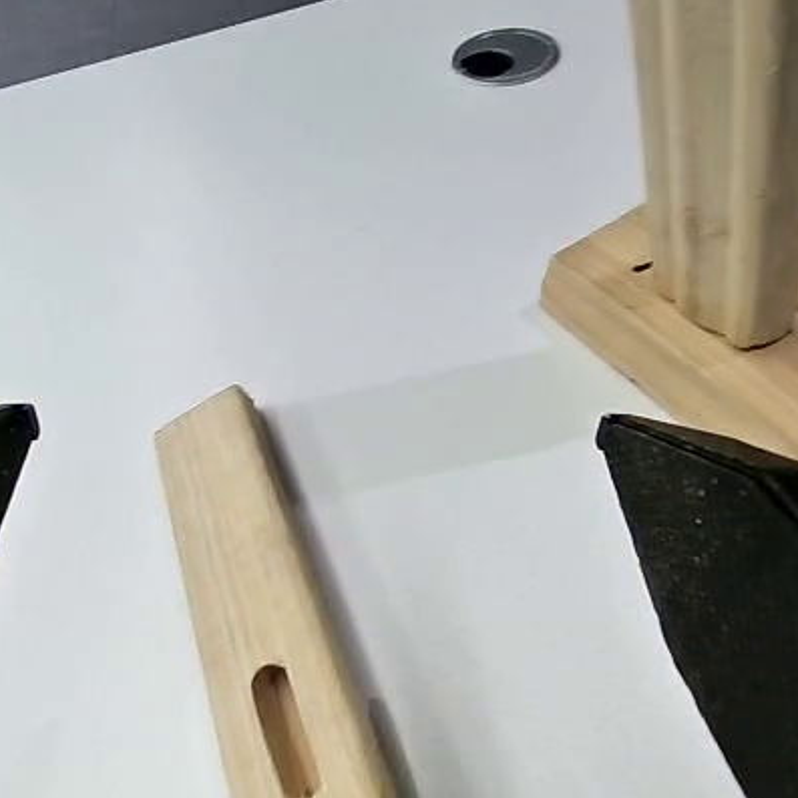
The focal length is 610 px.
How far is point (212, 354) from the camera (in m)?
0.24
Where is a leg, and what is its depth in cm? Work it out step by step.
Location: (260, 654)
Opposite edges: (198, 643), (323, 598)
Size in the image = √((323 − 198)² + (643 − 598)²) = 133 px
Physical size ≈ 3.6 cm
Distance = focal length × physical size ÷ size in the image = 610 × 3.6 ÷ 133 = 16.5 cm
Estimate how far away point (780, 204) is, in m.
0.14
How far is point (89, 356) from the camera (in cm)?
25.6
